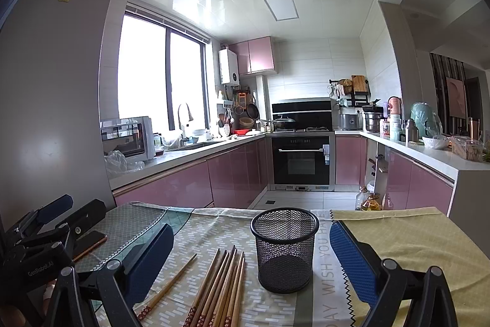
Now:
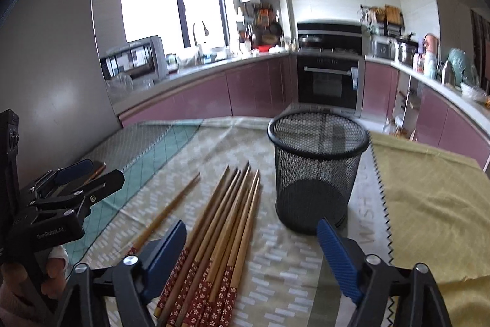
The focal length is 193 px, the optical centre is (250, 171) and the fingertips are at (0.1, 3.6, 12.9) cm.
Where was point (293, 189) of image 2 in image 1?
[270, 264]
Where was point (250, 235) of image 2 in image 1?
[241, 296]
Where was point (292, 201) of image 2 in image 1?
[270, 272]
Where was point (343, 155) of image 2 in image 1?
[304, 238]
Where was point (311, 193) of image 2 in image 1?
[284, 265]
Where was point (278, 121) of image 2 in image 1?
[257, 218]
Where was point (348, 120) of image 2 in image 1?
[303, 213]
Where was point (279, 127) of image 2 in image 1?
[258, 223]
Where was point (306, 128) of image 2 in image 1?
[277, 221]
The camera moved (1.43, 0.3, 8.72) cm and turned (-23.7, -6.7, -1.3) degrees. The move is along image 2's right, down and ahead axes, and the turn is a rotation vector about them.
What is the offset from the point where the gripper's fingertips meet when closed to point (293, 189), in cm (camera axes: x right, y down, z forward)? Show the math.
In image 1: (270, 264)
Lens distortion: too large to triangulate
Estimated depth ≈ 15.9 cm
Right of the camera = (x − centre x) × depth ÷ focal length = (293 − 250) × 15.9 ÷ 193 = 3.5 cm
Down from the camera = (y − centre y) × depth ÷ focal length = (189 − 171) × 15.9 ÷ 193 = 1.5 cm
Offset = (right, down, depth) − fingertips = (3.5, 1.5, 15.9) − (0.1, 3.6, 12.9) = (3.4, -2.1, 3.0) cm
Between the fingers? no
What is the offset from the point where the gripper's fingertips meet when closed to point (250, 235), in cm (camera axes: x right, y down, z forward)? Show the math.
In image 1: (241, 296)
Lens distortion: too large to triangulate
Estimated depth ≈ 19.0 cm
Right of the camera ≈ 0.0 cm
Down from the camera ≈ 6.5 cm
Offset = (right, down, depth) − fingertips = (0.0, 6.5, 19.0) − (0.1, 3.6, 12.9) = (-0.1, 2.9, 6.1) cm
Between the fingers? no
